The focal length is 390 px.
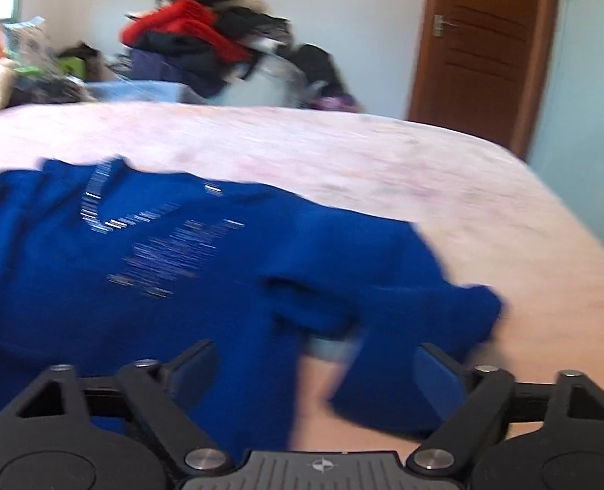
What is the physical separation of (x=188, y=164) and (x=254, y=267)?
246 mm

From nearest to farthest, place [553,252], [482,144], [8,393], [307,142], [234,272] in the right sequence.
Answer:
[8,393] → [234,272] → [553,252] → [307,142] → [482,144]

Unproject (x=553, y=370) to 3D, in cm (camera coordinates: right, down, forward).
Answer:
(16.1, 8.0, 20.3)

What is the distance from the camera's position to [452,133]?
728 mm

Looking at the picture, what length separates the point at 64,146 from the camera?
529 mm

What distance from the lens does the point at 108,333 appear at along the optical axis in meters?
0.22

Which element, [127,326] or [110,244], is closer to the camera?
[127,326]

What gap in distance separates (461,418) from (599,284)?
340 millimetres

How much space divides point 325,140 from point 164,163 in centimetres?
25.6

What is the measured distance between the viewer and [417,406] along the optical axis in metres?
0.18

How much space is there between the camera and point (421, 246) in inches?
11.73

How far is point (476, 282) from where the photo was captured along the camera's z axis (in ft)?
0.94

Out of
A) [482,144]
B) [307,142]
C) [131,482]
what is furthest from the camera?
[482,144]

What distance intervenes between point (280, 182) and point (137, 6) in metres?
2.63

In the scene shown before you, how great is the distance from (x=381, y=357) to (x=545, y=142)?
1278 millimetres

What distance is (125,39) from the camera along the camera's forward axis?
179.8cm

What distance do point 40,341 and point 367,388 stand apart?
0.653ft

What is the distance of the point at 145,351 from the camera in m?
0.21

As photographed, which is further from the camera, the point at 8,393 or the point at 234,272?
the point at 234,272

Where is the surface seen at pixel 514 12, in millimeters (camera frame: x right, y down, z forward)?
(1296, -1471, 1848)

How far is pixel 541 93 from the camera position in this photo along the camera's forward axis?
113.7 centimetres

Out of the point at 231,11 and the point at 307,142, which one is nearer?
the point at 307,142

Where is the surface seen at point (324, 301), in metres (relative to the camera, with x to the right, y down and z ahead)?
(0.013, 0.034, 0.234)
